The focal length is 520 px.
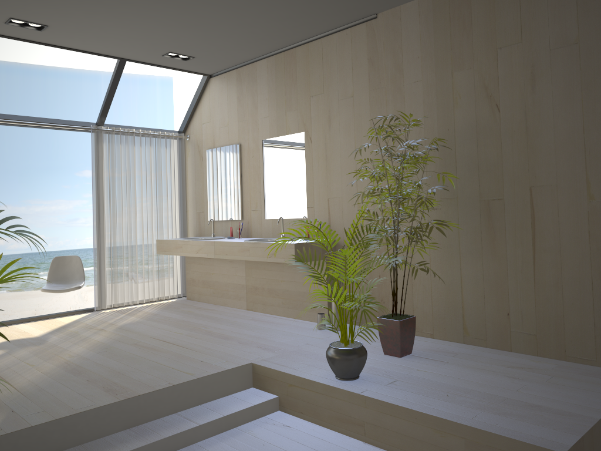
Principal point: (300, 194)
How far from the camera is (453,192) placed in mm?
4019

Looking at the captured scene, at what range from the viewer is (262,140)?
5.67 meters

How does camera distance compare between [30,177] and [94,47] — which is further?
[30,177]

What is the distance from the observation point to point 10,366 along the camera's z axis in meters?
3.75

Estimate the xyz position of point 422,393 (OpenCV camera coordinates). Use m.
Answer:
(0.69, 1.12, 2.94)

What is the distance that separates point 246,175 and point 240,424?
311 centimetres

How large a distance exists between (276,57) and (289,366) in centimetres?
328

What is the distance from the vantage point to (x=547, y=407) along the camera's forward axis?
266 cm

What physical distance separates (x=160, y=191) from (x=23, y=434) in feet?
13.1

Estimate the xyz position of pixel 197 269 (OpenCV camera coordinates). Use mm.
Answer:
(-1255, 912, 6329)

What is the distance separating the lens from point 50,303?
48.6ft

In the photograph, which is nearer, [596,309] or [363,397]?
[363,397]

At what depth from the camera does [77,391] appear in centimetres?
316

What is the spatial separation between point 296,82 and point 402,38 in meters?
1.30

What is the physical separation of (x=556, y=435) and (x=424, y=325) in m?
1.87

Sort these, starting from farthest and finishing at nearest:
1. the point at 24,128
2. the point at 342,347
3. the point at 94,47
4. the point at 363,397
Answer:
the point at 24,128 → the point at 94,47 → the point at 342,347 → the point at 363,397

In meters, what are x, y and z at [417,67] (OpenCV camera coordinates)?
(0.96, -1.04, 4.26)

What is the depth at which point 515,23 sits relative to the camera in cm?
368

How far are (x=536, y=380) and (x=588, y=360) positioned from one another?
527 millimetres

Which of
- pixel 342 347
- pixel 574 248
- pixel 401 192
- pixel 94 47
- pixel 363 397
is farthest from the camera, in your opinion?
pixel 94 47

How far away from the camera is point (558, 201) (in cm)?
347

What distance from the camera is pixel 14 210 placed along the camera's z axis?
14455 millimetres
